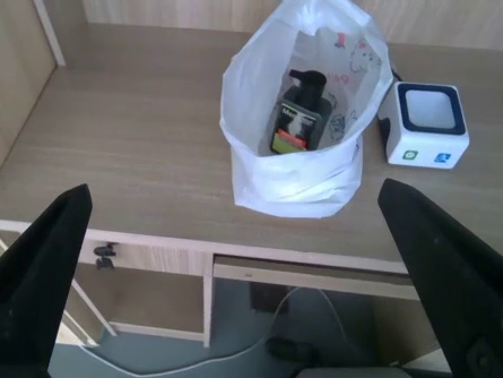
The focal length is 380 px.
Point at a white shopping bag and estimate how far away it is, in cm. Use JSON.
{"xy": [295, 170], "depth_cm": 42.1}
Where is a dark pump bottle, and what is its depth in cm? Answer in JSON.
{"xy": [295, 113], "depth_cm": 48.1}
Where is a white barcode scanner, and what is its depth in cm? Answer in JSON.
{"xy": [427, 125], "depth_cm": 51.4}
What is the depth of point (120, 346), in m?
1.08
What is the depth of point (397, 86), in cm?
54.3
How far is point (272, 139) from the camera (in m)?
0.54
